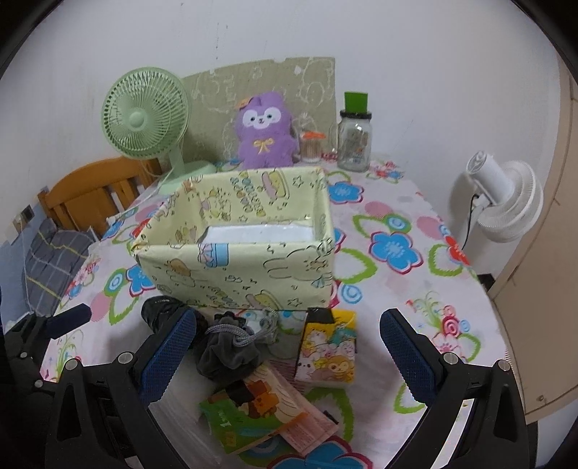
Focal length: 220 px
Tell me the distance between the camera and the cartoon tissue pack near (329, 354). Answer: roughly 17.1 centimetres
What's the range from the camera to the colourful packet near (264, 411)? Answer: roughly 12.9 centimetres
Measure the straight-line distance from point (350, 371) to the yellow-green cartoon-print box near (246, 263). Answer: roughly 12.5 centimetres
Would you say the green fan near (145, 115) is behind the yellow-green cartoon-print box near (246, 263), depth-wise, from the camera's view? Yes or no? Answer: yes
